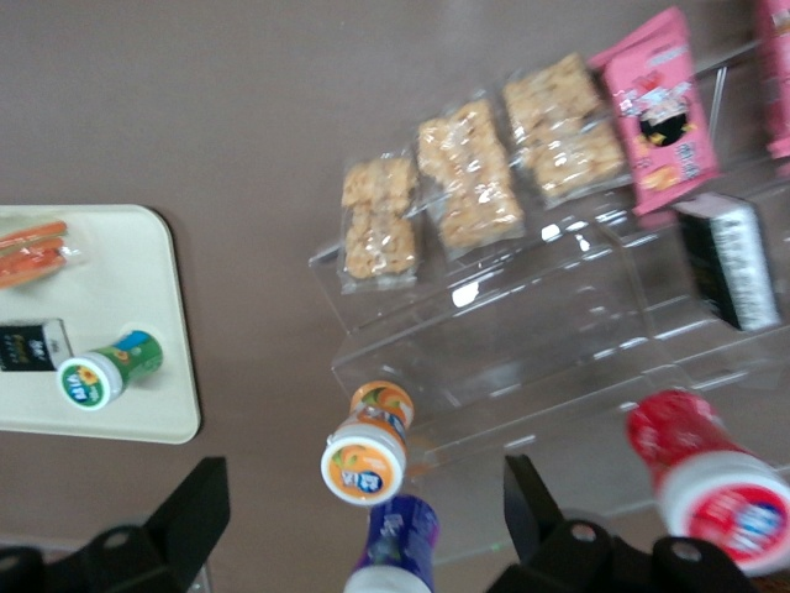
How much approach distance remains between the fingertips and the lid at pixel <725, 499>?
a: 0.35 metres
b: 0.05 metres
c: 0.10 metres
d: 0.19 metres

b: 0.05 metres

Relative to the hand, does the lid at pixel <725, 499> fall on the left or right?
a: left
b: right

b: right

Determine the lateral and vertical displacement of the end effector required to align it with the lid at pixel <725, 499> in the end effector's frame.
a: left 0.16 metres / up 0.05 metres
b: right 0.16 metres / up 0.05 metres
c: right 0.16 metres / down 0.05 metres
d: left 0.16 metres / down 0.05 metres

c: right 0.16 metres / down 0.05 metres

